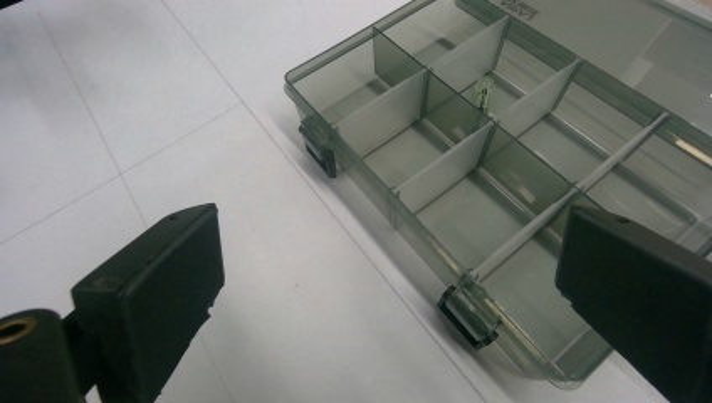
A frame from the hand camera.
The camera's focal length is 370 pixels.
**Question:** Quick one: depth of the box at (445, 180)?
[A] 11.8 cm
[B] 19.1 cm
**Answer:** B

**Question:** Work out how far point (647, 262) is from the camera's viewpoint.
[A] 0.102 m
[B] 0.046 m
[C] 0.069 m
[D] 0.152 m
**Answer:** C

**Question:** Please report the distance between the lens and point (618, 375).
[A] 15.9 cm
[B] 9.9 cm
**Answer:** A

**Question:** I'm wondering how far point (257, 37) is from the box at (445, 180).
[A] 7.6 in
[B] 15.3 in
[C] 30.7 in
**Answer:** A

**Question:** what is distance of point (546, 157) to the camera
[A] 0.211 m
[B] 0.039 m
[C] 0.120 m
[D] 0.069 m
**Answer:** A

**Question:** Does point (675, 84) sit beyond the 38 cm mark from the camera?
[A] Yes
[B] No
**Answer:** B

